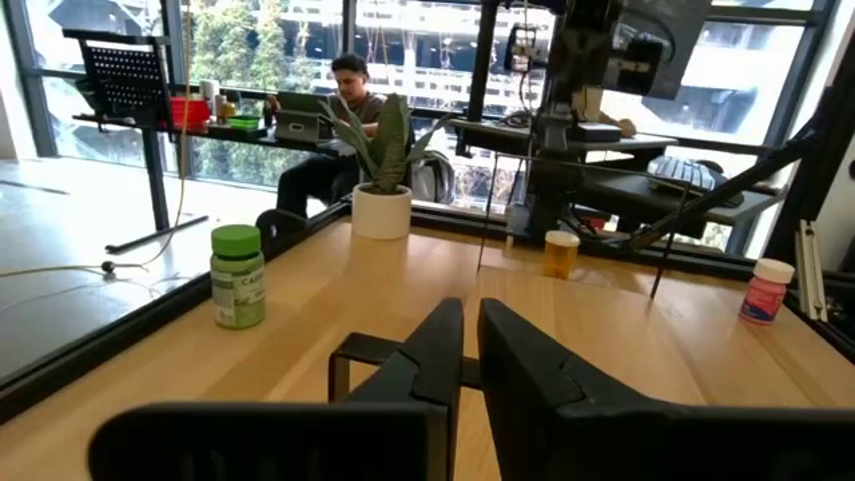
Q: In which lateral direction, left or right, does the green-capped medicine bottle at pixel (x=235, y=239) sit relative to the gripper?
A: left
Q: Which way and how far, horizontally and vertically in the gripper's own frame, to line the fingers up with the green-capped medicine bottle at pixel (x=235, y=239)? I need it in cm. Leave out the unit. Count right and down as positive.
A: [-19.6, 7.9]
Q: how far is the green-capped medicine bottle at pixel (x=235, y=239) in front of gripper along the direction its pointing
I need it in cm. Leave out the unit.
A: 28.6
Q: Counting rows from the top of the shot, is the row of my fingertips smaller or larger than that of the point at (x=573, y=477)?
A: smaller
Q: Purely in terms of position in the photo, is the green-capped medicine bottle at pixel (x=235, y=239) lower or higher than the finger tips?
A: higher
